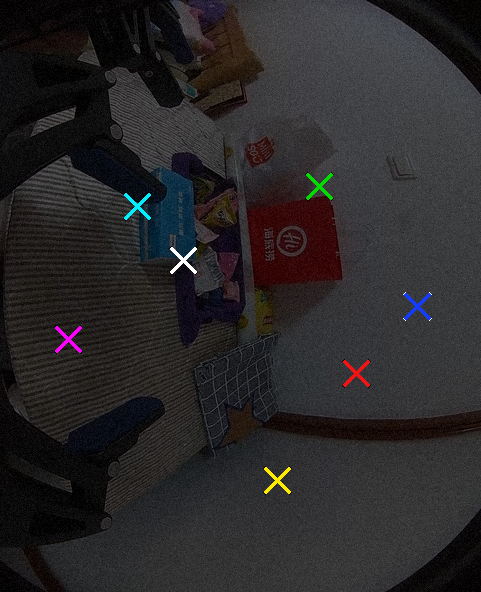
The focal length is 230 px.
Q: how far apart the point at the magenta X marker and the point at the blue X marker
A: 77.0 cm.
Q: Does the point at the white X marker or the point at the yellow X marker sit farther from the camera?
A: The point at the yellow X marker.
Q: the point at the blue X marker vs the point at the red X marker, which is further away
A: The point at the red X marker.
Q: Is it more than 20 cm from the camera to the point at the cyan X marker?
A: Yes.
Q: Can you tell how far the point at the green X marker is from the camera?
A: 60.5 cm.
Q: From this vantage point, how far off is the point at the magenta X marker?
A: 24.3 cm.
